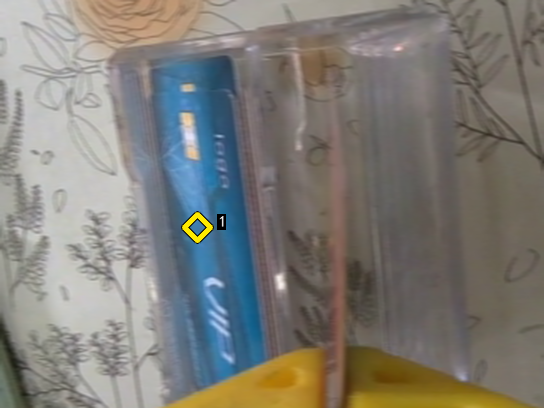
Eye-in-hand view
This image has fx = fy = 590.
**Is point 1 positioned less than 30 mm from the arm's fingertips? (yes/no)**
no

